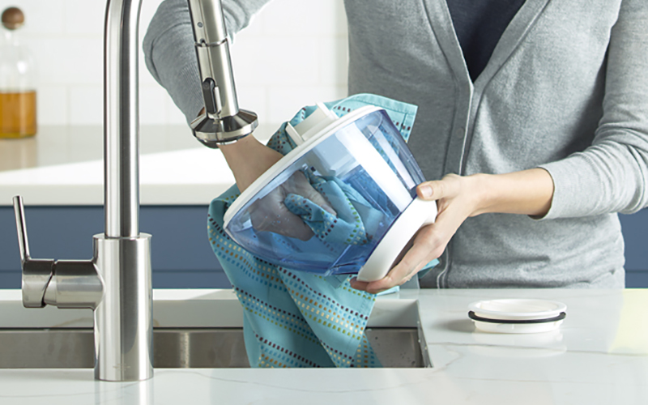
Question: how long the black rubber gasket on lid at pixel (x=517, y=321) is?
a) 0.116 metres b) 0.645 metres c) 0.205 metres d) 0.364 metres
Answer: a

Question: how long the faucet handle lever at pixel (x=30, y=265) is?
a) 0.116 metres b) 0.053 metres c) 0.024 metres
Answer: a

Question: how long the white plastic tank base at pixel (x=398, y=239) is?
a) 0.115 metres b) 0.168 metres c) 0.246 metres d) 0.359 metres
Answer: a

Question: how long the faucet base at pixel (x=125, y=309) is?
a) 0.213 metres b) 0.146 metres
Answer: b

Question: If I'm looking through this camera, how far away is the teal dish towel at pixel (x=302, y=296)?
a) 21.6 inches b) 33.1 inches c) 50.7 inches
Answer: c

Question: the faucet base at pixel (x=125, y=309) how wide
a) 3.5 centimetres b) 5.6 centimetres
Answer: b

